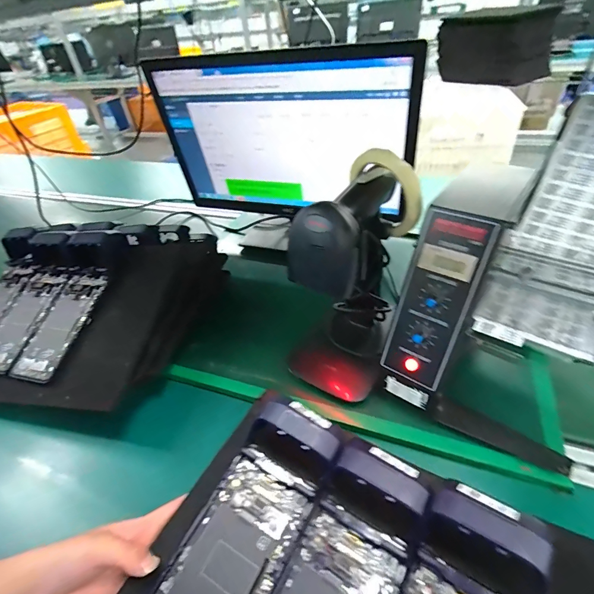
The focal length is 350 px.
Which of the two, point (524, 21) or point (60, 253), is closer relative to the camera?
point (60, 253)

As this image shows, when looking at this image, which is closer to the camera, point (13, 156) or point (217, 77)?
point (217, 77)

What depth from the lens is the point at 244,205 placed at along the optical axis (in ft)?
2.27

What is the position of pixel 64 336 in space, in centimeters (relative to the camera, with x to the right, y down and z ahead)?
(-30.0, 5.1, 45.0)

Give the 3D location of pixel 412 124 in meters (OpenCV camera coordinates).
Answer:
(0.160, -0.239, 0.484)

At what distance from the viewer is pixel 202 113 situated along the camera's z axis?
56.7 cm

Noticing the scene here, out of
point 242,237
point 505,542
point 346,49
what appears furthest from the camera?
point 242,237

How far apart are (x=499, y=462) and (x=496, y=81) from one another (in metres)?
1.60

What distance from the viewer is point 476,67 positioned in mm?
1421

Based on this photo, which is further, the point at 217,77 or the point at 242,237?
the point at 242,237

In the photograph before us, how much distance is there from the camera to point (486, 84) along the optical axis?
56.25 inches

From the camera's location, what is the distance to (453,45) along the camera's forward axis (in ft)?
4.74

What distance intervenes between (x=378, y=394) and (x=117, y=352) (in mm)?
323

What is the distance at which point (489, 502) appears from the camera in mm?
269

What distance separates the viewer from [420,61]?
0.42 m

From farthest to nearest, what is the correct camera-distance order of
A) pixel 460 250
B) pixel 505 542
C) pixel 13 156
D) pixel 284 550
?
1. pixel 13 156
2. pixel 460 250
3. pixel 284 550
4. pixel 505 542

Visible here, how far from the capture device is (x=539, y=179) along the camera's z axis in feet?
1.15

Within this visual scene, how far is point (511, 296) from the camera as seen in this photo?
336 mm

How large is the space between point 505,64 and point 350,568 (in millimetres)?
1718

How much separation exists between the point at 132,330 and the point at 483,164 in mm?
1223

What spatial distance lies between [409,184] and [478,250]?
3.78 inches

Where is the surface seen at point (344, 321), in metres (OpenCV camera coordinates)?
(0.068, 0.034, 0.498)

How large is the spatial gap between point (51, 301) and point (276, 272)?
0.36 meters
